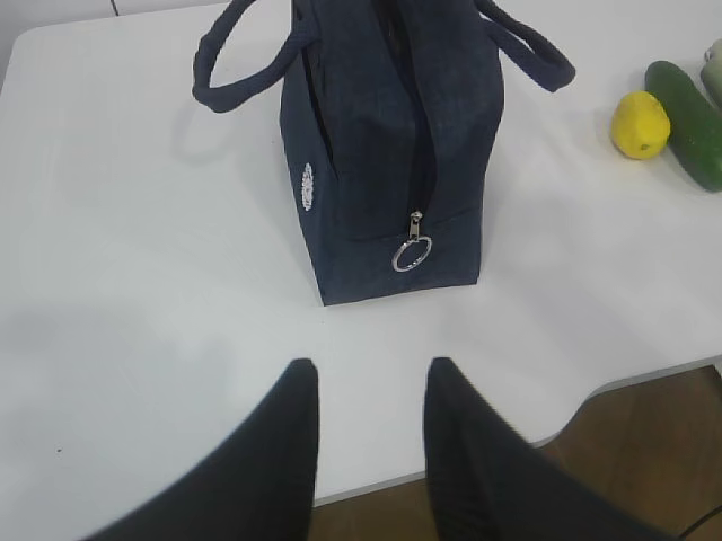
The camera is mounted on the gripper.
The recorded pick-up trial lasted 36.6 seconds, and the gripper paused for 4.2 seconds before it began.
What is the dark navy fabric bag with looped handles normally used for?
It is normally used for carrying food or other small items.
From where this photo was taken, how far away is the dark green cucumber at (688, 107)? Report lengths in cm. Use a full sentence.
The z-distance from the camera to the dark green cucumber at (688, 107) is 48.7 centimetres.
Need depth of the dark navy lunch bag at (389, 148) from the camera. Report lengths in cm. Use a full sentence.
In this image, the depth of the dark navy lunch bag at (389, 148) is roughly 30.5 centimetres.
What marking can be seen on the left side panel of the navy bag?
A small white oval logo
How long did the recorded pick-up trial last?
The recorded pick-up trial lasted 36.6 seconds.
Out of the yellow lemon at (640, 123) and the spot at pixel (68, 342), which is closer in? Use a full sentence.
Of the two, the yellow lemon at (640, 123) and the spot at pixel (68, 342), the one nearest the camera is the spot at pixel (68, 342).
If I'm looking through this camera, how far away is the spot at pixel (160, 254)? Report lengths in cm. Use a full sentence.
The spot at pixel (160, 254) lies at roughly 44.7 centimetres from the camera.
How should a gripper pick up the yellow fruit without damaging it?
Grip gently around its middle
